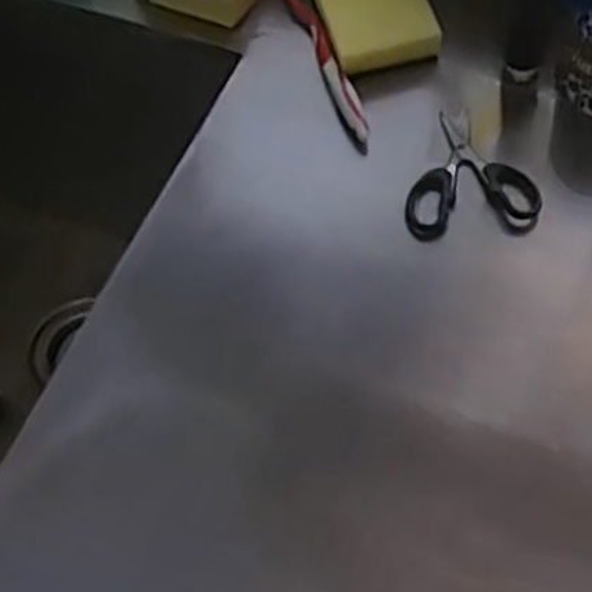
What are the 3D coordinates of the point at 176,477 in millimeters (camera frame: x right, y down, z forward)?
(-70, 108, 556)

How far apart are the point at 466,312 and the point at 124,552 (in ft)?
0.855

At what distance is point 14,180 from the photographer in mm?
1107

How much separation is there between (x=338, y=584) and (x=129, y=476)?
14.2 cm

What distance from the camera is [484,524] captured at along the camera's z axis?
0.495 m

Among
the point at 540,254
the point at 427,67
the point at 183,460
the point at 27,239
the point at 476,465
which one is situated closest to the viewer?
the point at 476,465

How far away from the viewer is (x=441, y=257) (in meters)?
0.617

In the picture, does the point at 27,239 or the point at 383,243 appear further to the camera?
the point at 27,239

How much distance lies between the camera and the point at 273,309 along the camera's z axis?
58.7 centimetres

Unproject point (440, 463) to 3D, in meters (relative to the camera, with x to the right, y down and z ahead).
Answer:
(0.081, 0.095, 0.514)

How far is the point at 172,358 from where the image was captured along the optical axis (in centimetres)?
57.9

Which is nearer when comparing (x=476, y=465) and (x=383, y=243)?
(x=476, y=465)

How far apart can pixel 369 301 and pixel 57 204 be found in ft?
2.103

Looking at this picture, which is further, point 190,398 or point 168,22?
point 168,22

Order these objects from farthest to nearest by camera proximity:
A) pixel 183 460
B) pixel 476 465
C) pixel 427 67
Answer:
pixel 427 67
pixel 183 460
pixel 476 465

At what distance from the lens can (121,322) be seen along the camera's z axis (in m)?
0.587

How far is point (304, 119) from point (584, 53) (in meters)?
0.201

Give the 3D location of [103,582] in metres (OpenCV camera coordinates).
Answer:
(-0.108, 0.162, 0.530)

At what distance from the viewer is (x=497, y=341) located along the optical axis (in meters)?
0.608

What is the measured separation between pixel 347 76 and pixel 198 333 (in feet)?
0.753

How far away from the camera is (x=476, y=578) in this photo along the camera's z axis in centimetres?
48.6

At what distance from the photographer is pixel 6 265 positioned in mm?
1121
